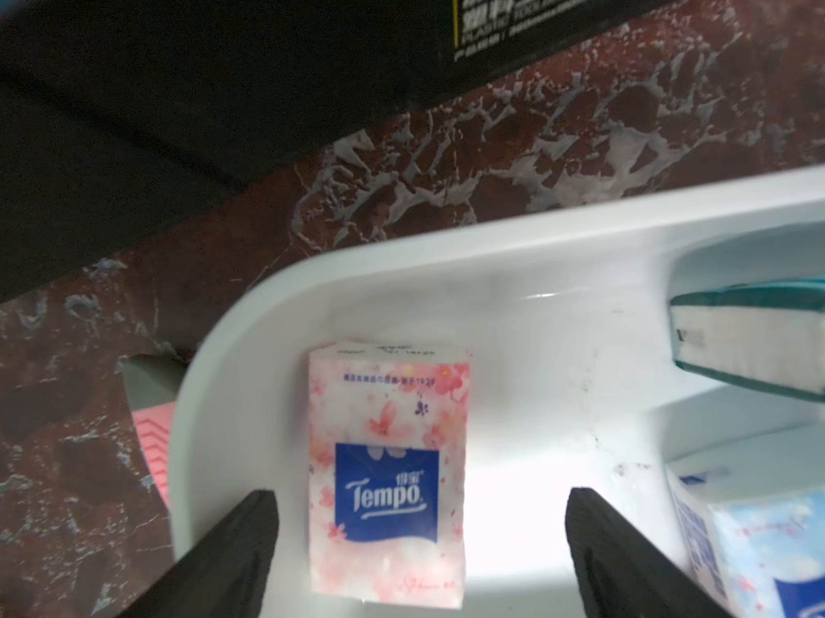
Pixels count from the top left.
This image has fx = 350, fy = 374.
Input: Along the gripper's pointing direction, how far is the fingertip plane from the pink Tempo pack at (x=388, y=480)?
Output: 1.1 cm
